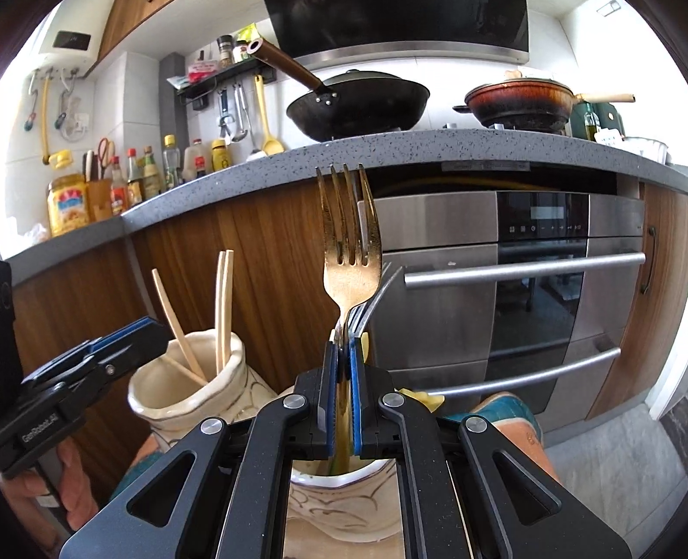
The z-distance from the camera to point (244,309) is 43.9 cm.
The z-distance from the camera to point (311,168) is 31.6 cm.
The z-distance from the camera to point (151,123) is 72.9 cm.
The z-distance from the camera to point (315,313) is 42.2 cm.
